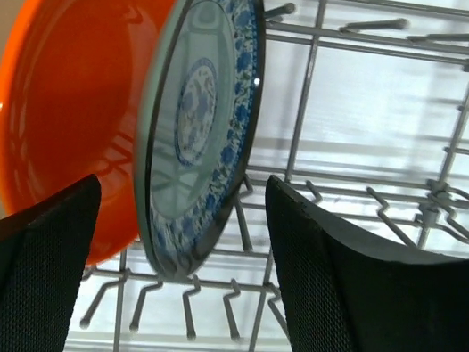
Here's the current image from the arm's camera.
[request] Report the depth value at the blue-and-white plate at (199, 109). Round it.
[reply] 0.17 metres.
